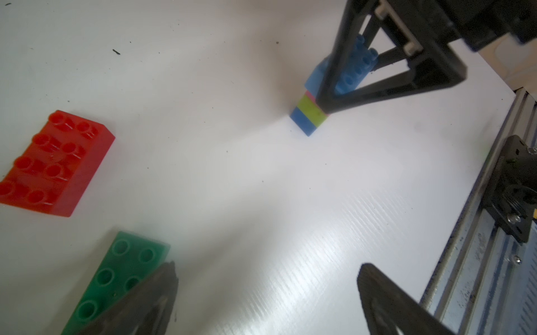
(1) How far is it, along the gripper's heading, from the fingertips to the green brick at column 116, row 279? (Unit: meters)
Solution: 0.010 m.
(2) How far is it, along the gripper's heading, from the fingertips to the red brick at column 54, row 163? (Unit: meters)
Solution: 0.047 m.
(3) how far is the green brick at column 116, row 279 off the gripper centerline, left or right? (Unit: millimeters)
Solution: Left by 91 mm.
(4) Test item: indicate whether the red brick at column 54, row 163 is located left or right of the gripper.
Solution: Left.
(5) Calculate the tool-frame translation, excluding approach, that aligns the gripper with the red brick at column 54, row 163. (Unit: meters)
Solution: Left by 0.138 m, up by 0.036 m.
